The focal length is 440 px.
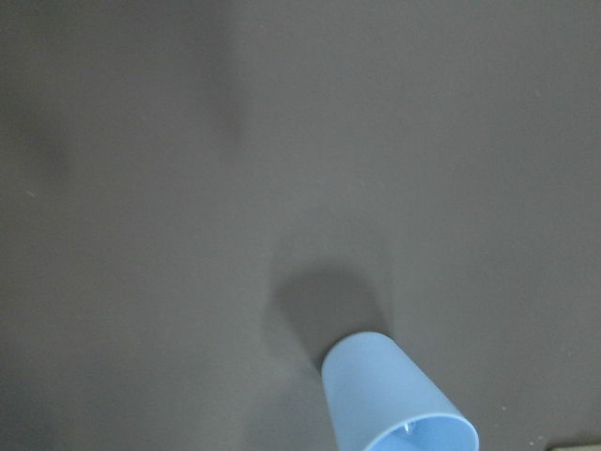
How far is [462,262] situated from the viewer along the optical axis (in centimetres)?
29.7

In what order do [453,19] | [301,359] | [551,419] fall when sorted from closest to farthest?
1. [453,19]
2. [301,359]
3. [551,419]

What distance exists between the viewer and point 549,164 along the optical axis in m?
0.282

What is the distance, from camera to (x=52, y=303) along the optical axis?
236mm

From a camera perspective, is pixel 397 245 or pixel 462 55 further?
pixel 397 245

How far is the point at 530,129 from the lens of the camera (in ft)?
0.875

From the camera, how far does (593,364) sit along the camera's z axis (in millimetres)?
383

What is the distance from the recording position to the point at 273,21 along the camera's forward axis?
0.674 feet

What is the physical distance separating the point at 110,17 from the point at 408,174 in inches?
6.78

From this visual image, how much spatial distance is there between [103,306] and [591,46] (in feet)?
1.042

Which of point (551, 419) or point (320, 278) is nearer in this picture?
point (320, 278)

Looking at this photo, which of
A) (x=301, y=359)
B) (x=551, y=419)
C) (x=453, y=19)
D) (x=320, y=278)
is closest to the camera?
(x=453, y=19)

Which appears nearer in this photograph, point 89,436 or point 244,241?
point 244,241

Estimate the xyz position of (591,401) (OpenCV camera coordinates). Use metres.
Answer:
(0.272, 0.163, 0.407)

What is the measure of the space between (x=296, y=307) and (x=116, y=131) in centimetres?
14.6

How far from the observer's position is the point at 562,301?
338mm

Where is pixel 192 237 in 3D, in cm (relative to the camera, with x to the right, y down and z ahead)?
(-6.0, 0.5, 24.0)

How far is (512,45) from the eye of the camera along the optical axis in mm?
241

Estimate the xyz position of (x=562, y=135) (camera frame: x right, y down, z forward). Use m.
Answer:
(0.165, -0.058, 0.275)

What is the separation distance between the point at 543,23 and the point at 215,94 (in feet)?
0.603

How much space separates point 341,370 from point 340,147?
13.7 cm

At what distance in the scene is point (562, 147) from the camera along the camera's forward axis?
0.279m

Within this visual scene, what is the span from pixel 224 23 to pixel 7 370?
0.223 meters
